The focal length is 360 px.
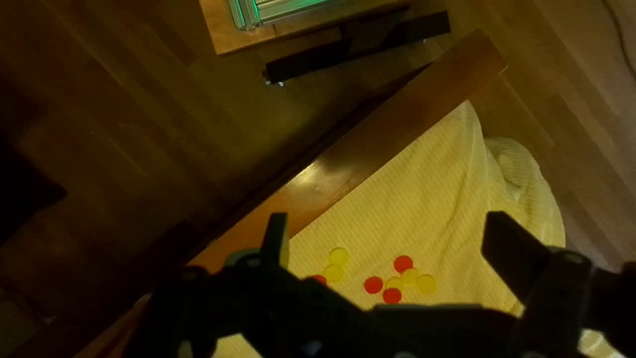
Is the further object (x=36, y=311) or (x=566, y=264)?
(x=36, y=311)

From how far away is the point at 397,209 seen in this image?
1.937 feet

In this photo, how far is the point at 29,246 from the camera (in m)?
1.438

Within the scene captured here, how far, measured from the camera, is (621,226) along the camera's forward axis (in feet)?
4.550

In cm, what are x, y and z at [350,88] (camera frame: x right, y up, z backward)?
(10.8, 33.0, -129.7)

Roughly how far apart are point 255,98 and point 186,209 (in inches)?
19.56

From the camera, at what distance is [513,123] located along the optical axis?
4.355ft

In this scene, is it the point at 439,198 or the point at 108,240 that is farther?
the point at 108,240

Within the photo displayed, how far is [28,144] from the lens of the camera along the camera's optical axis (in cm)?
135.0

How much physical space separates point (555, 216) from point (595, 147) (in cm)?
94.9

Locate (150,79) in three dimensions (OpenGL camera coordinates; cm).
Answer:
(-60.4, 36.4, -130.1)

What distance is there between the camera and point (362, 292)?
62.5 cm

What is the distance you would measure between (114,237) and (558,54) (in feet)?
5.822

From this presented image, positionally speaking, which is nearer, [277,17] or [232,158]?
[277,17]

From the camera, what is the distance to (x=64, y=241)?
142.9 cm

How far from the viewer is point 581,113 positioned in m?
1.313

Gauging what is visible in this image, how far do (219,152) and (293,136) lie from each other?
0.281 metres

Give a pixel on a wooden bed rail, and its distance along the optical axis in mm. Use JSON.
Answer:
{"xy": [318, 181], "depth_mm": 510}
